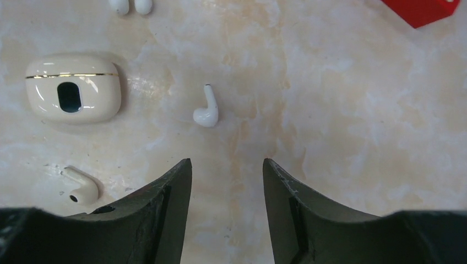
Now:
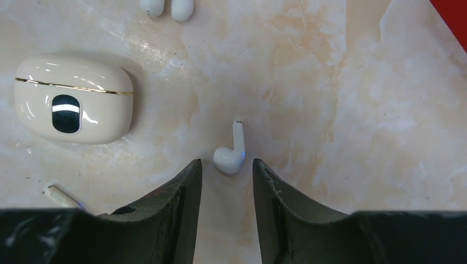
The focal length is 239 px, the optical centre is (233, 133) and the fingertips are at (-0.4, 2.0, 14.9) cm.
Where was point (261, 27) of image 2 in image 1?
[208, 8]
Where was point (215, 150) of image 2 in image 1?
[193, 111]
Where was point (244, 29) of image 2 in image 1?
[195, 11]
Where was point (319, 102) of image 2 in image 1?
[269, 58]
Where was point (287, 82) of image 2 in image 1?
[239, 47]
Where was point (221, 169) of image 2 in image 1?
[202, 125]
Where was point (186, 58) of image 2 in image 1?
[155, 43]
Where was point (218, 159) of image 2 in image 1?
[198, 118]
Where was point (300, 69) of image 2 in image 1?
[248, 34]
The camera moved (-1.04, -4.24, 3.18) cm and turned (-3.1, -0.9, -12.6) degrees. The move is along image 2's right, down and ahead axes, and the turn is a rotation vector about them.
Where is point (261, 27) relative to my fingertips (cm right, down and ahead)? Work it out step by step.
Same point in image 1: (208, 8)
Lens distortion: small
With the camera's turn undone = (208, 8) rotated by (3.1, 0.9, 12.6) degrees = (241, -11)
Shift in y = -11 - 27 = -38 px
Pixels from centre = -11 - 133 = -144 px
Depth = (focal length * move down - pixels from centre * move ahead) / shift = (239 * (-4.24) - (-144) * 3.18) / (-38) = (-1013.36 - (-457.92)) / (-38) = -555.44 / (-38) = 14.6 cm
Right of the camera = (x - centre x) * depth / focal length = (261 - 233) * 14.6 / 239 = 1.7 cm
Down from the camera = (y - centre y) * depth / focal length = (27 - 133) * 14.6 / 239 = -6.5 cm
From the fingertips = (right, down, depth) - fingertips = (1.7, -6.5, 14.6) - (-0.4, 2.0, 14.9) = (2.1, -8.5, -0.3) cm
Would the fingertips close on that exact spot? no
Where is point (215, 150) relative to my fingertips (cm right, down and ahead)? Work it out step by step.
Same point in image 1: (193, 111)
Lens distortion: small
With the camera's turn undone = (193, 111) rotated by (3.1, 0.9, 12.6) degrees = (204, 90)
Shift in y = 90 - 150 = -60 px
Pixels from centre = 90 - 133 = -43 px
Depth = (focal length * move down - pixels from centre * move ahead) / shift = (239 * (-4.24) - (-43) * 3.18) / (-60) = (-1013.36 - (-136.74)) / (-60) = -876.62 / (-60) = 14.6 cm
Right of the camera = (x - centre x) * depth / focal length = (215 - 233) * 14.6 / 239 = -1.1 cm
Down from the camera = (y - centre y) * depth / focal length = (150 - 133) * 14.6 / 239 = 1.0 cm
From the fingertips = (right, down, depth) - fingertips = (-1.1, 1.0, 14.6) - (-0.4, 2.0, 14.9) = (-0.7, -1.0, -0.3) cm
Would the fingertips close on that exact spot? maybe
